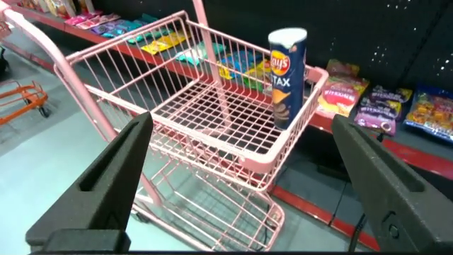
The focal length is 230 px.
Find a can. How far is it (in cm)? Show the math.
Location: (287, 78)
Opposite edges: (271, 78), (304, 78)
Span in the image = 304 - 271 = 33 px
Physical span ~ 6.5 cm
Depth = focal length * physical span / span in the image = 230 * 6.5 / 33 = 45.3 cm
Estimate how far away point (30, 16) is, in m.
1.582
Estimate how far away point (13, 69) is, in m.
1.923
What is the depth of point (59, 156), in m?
1.306
